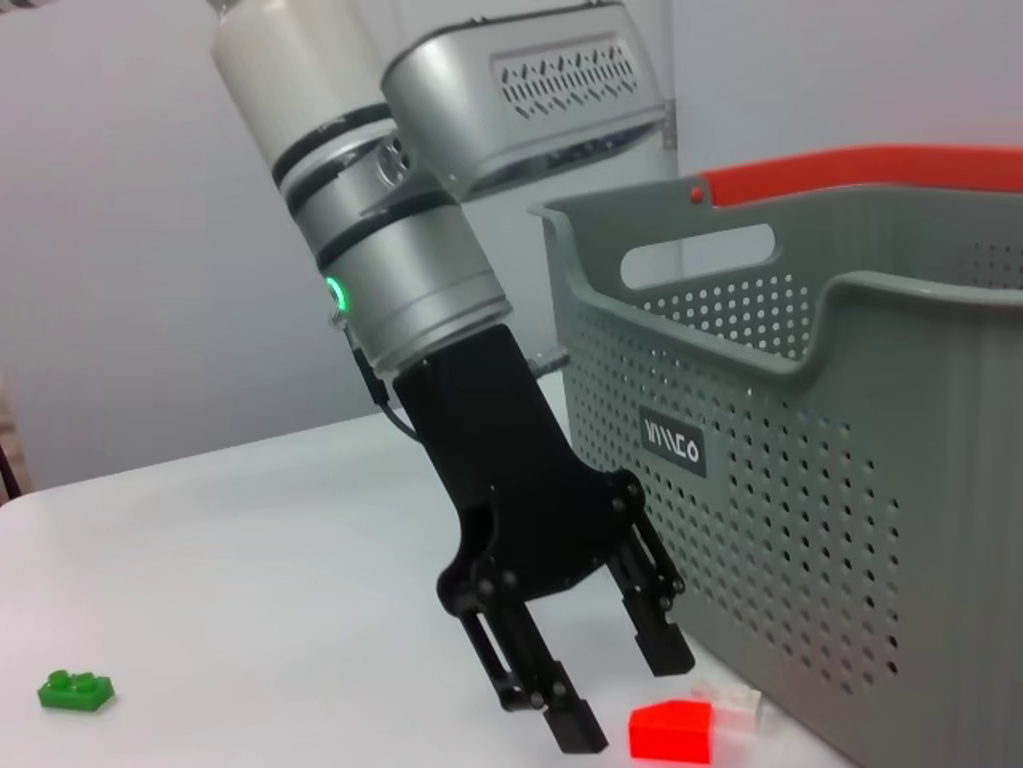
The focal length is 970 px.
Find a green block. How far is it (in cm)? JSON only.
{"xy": [83, 692], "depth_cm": 47.1}
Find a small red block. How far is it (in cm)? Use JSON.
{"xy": [668, 728], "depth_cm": 38.9}
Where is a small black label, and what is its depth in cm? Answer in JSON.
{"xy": [676, 440], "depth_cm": 43.2}
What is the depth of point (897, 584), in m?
0.32
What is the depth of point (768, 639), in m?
0.40
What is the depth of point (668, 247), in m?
0.96
